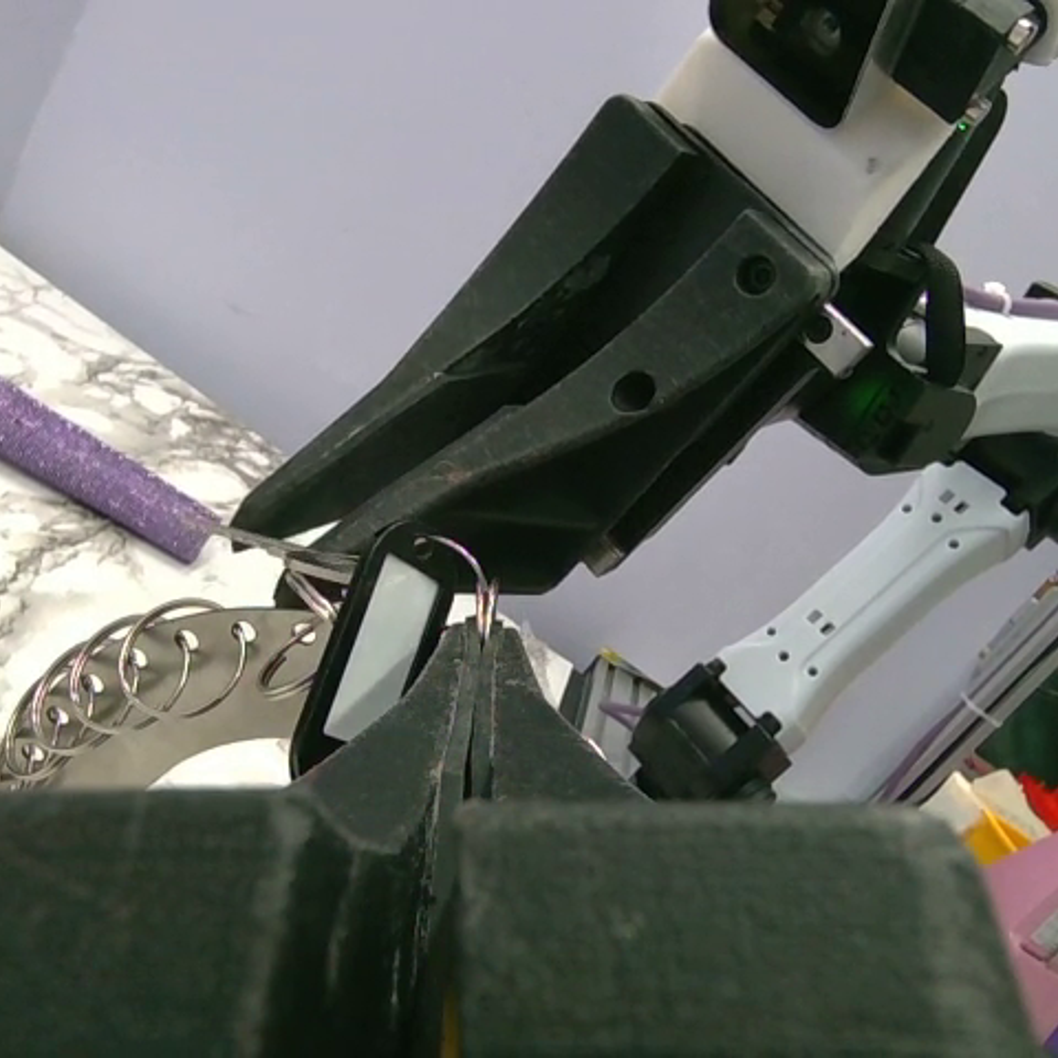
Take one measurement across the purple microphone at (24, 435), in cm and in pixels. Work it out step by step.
Real size ≈ 4.1 cm
Opposite edges: (10, 462), (42, 404)
Size in the image = sqrt((42 - 10)^2 + (462 - 404)^2) = 66 px
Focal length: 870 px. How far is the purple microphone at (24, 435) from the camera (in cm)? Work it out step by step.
Depth = focal length * real size / size in the image = 870 * 4.1 / 66 = 54.0 cm
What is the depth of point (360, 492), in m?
0.179
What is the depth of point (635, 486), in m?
0.198
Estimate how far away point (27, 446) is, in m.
0.525
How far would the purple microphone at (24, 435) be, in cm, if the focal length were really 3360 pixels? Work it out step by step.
Depth = focal length * real size / size in the image = 3360 * 4.1 / 66 = 208.7 cm
